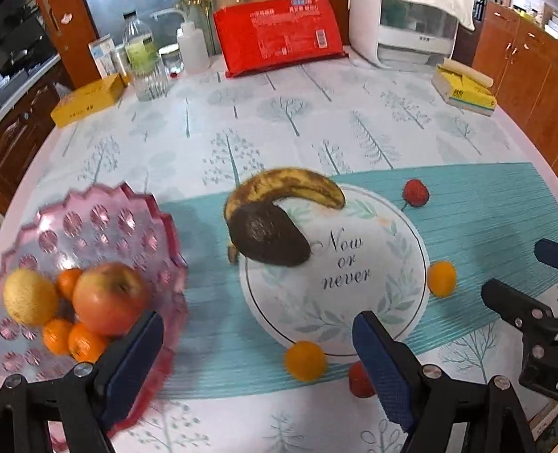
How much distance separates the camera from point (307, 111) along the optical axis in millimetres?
428

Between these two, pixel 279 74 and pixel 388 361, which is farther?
pixel 279 74

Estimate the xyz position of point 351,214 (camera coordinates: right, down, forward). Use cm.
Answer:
(8.3, -1.4, 30.8)

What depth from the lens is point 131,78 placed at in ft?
1.515

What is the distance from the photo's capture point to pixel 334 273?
26.8 cm

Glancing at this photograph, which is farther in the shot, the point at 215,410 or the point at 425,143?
the point at 425,143

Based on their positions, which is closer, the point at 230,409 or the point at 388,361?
the point at 388,361

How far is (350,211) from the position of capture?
1.018 ft

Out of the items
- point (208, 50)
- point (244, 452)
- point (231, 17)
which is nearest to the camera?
point (244, 452)

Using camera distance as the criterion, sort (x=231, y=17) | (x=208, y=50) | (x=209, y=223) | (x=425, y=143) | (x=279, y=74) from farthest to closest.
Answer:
(x=208, y=50) > (x=279, y=74) > (x=231, y=17) > (x=425, y=143) > (x=209, y=223)

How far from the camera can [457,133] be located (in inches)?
16.03

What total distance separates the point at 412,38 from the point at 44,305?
0.783m

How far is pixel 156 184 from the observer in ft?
1.135

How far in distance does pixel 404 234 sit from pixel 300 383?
7.71 inches

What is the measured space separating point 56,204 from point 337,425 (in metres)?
0.382

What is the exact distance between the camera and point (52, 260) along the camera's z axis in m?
0.249

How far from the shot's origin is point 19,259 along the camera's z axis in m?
0.221

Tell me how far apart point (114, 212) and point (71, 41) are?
66.1cm

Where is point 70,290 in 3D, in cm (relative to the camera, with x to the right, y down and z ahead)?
(-21.9, 6.6, 22.2)

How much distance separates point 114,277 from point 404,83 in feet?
2.083

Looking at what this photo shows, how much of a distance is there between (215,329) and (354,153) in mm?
289

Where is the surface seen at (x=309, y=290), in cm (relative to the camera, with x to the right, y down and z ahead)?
(3.0, 6.1, 25.8)

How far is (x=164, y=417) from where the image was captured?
18.7 centimetres
